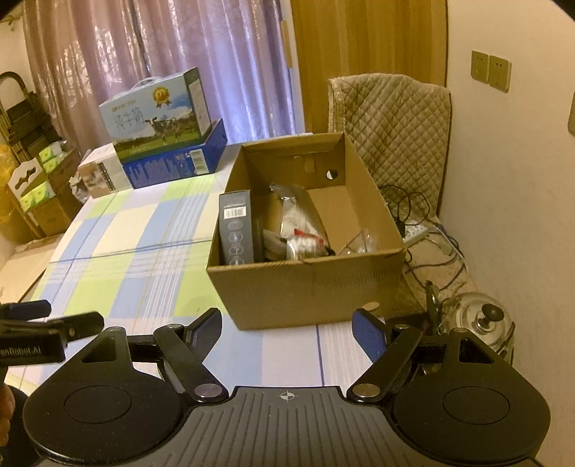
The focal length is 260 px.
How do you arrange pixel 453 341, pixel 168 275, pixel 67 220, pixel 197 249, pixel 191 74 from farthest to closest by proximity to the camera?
pixel 67 220, pixel 191 74, pixel 197 249, pixel 168 275, pixel 453 341

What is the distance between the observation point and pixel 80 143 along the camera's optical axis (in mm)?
1496

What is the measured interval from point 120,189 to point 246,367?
717 mm

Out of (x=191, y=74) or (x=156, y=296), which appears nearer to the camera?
(x=156, y=296)

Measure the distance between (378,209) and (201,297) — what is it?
30.2cm

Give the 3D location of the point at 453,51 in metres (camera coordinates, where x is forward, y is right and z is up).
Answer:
(0.556, 0.534, 0.628)

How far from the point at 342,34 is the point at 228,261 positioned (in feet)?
2.41

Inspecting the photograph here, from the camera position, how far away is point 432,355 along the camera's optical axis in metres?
0.08

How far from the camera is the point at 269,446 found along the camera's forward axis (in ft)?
0.13

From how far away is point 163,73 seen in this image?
4.194ft

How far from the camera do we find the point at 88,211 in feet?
2.27

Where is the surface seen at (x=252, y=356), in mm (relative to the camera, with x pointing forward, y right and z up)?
(336, -45, -142)

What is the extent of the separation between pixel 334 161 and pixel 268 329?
0.36m

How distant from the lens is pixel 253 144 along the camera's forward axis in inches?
19.98

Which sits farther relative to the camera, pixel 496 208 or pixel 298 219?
pixel 496 208

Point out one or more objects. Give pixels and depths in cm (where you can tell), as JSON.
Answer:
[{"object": "red-and-white packet", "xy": [306, 244], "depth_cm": 35.7}, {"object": "tall black carton", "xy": [235, 226], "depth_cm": 32.8}, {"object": "open cardboard box", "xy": [308, 287], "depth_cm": 29.4}, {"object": "glass-lidded kettle", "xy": [482, 319]}]

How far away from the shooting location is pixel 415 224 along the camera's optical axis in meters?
0.88

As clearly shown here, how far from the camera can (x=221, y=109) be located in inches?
59.05
